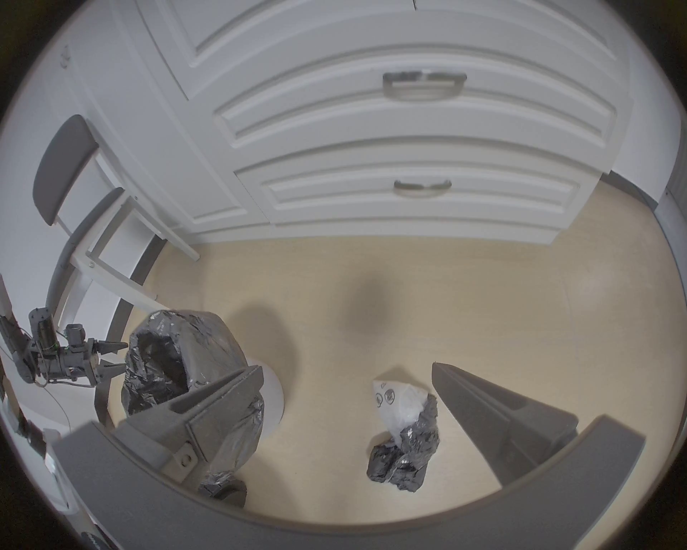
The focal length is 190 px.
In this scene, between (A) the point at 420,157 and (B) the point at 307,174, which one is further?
(B) the point at 307,174

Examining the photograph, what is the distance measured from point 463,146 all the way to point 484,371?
15.66 inches

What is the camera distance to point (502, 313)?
31.6 cm

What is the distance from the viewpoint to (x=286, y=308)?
1.489 feet

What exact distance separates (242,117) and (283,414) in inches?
22.73

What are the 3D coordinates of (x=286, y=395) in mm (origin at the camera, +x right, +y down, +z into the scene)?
(-124, 259, 348)

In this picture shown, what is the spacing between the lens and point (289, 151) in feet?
0.970

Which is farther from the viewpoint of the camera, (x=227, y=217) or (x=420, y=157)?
(x=227, y=217)

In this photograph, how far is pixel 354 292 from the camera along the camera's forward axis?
0.430m

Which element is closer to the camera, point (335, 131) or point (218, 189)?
point (335, 131)

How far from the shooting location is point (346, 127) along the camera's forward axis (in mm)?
244

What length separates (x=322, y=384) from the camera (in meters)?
0.345

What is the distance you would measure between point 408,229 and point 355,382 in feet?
1.218

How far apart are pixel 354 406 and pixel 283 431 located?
164 millimetres

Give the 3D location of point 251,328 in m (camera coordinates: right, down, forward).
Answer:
(-0.244, 0.138, 0.448)

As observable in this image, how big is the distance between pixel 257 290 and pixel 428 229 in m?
0.492

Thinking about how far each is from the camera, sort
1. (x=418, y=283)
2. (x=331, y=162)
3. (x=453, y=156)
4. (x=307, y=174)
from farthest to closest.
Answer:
1. (x=418, y=283)
2. (x=307, y=174)
3. (x=331, y=162)
4. (x=453, y=156)

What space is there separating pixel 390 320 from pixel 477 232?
307mm

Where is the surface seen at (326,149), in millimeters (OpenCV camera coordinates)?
(-31, -222, 289)

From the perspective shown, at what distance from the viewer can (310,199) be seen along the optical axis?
41.1cm

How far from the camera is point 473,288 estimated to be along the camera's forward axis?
1.186ft

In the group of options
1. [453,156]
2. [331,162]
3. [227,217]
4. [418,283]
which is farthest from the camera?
[227,217]

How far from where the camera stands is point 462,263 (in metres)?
0.397
